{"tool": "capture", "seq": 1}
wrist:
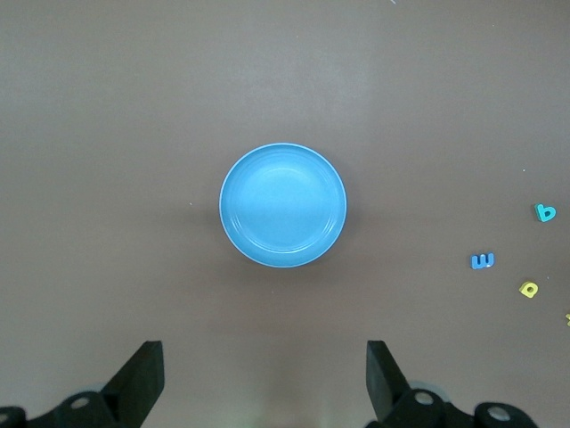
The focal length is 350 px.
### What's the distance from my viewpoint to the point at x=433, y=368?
about 62.2 cm

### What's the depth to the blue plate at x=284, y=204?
about 55.6 cm

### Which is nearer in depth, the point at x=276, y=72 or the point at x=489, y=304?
the point at x=276, y=72

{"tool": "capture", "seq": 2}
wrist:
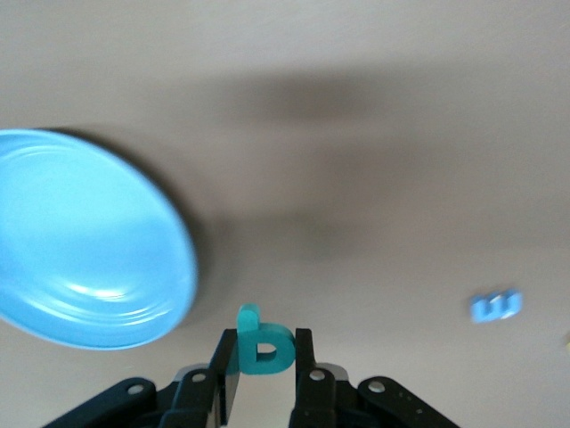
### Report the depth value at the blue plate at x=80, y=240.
about 28.2 cm

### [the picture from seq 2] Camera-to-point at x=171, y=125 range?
about 24.1 cm

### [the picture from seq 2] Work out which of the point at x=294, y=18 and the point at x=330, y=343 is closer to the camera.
the point at x=294, y=18

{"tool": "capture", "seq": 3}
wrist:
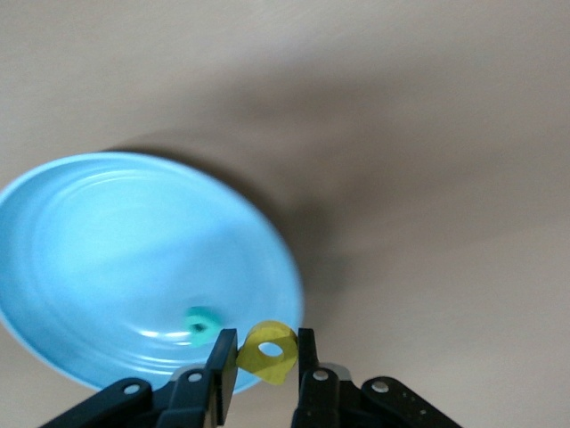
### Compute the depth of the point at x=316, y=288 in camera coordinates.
about 24.3 cm

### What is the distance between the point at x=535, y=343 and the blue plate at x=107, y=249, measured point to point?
about 31.6 cm

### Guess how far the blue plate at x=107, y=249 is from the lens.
about 22.9 cm

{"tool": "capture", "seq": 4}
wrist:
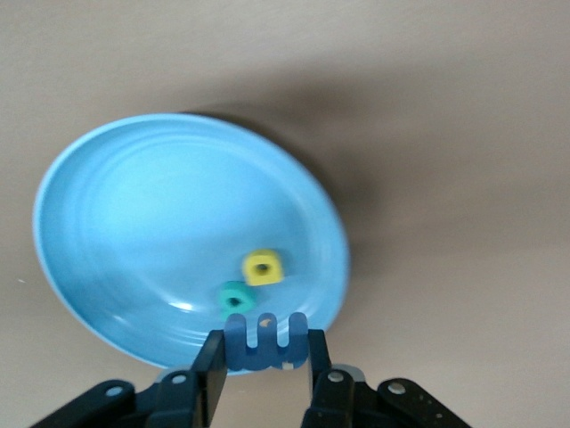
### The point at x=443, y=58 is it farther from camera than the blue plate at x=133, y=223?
nope

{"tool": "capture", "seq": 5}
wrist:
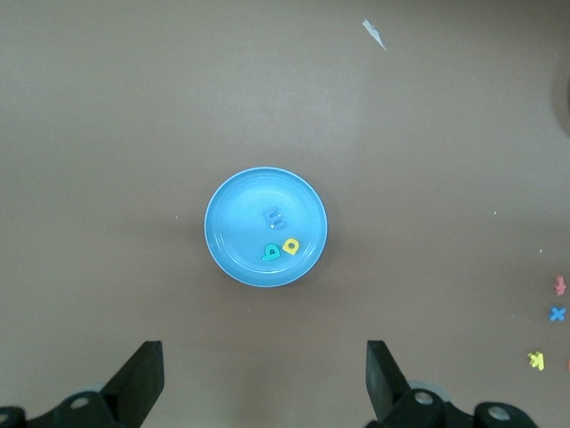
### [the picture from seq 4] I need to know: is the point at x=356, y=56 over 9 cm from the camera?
yep

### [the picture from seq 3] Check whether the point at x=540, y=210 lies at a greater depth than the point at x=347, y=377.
yep

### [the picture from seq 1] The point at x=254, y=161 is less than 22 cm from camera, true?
nope

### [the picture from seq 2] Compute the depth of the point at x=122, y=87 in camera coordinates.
about 23.1 cm

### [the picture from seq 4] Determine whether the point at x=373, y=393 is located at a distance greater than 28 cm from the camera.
nope

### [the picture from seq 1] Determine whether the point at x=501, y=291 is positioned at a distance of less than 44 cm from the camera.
nope

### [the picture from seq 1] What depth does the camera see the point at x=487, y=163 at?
about 54.9 cm

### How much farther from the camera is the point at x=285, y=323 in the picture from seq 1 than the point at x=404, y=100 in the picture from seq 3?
41.8 cm

